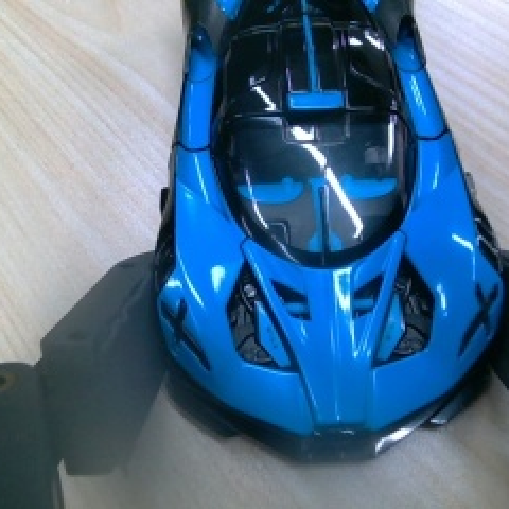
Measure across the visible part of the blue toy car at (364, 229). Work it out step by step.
Physical size ≈ 5.8 cm
Edge pixels: (162, 229), (490, 229)
Size in pixels = 490 − 162 = 328 px
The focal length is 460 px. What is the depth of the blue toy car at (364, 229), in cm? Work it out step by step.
Distance from the camera = focal length × physical size / size in pixels = 460 × 5.8 / 328 = 8.1 cm
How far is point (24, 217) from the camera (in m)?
0.124
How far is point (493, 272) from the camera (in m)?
0.078
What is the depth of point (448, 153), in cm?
8.8
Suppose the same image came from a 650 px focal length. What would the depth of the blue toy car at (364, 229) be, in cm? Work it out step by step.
Distance from the camera = focal length × physical size / size in pixels = 650 × 5.8 / 328 = 11.5 cm
